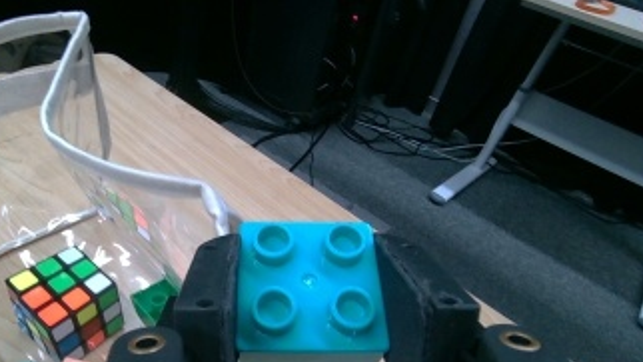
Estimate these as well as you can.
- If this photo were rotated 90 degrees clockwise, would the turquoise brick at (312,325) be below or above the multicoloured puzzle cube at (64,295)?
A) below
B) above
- A)
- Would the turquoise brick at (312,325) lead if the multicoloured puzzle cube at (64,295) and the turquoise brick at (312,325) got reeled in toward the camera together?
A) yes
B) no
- A)
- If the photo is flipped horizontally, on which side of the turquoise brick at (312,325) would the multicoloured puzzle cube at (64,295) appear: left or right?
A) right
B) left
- A)
